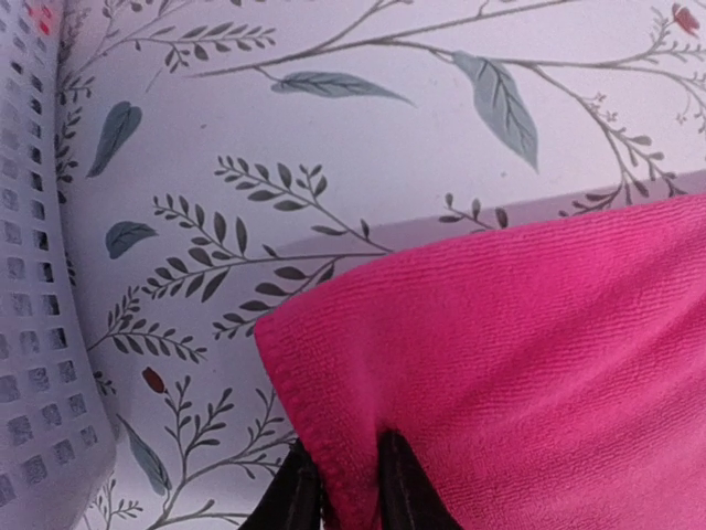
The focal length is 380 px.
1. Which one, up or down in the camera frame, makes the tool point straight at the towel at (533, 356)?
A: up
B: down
A
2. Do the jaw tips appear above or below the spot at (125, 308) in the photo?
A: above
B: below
B
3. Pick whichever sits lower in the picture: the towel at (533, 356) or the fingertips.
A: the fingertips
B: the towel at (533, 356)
A
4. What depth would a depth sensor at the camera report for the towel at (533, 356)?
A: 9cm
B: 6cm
A
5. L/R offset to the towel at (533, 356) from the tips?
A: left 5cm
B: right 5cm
B
